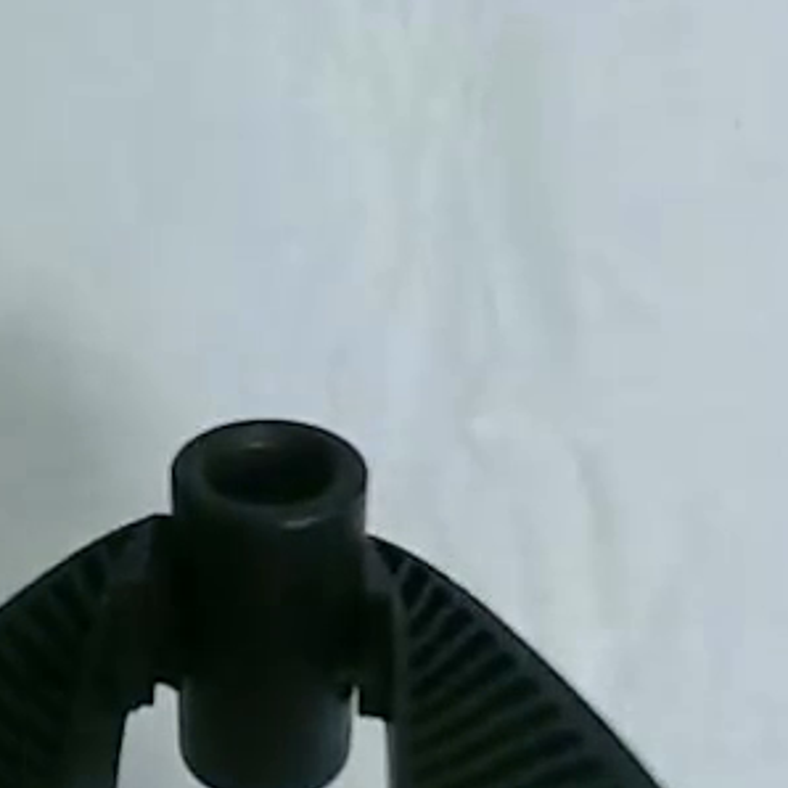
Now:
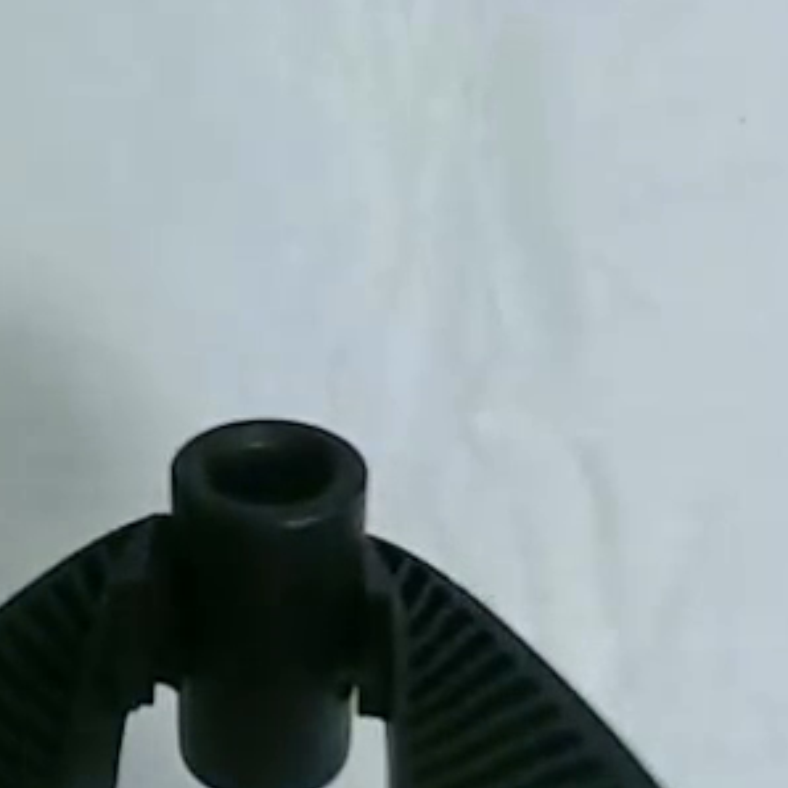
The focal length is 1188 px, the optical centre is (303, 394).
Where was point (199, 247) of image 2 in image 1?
[197, 250]
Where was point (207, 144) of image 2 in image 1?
[205, 147]
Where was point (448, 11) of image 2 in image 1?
[444, 15]
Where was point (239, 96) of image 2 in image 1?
[236, 100]
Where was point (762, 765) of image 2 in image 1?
[761, 765]
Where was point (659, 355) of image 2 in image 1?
[656, 356]
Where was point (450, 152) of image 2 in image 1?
[447, 154]
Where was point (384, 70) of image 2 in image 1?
[381, 73]
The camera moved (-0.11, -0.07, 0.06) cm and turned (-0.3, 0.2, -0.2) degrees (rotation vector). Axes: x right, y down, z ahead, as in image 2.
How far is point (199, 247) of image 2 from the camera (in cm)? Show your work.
Match in image 1: (197, 250)
Lens distortion: small
Corrected for the turn = (197, 250) rotated by (0.3, -0.2, 0.2) degrees = (193, 243)
Disparity in x = 193 − 199 = -6 px, too small to triangulate
Depth by eye ≈ 18.1 cm
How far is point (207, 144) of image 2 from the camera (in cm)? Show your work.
Match in image 1: (205, 147)
Lens distortion: small
Corrected for the turn = (205, 147) rotated by (0.3, -0.2, 0.2) degrees = (202, 140)
Disparity in x = 202 − 207 = -5 px, too small to triangulate
Depth by eye ≈ 18.2 cm
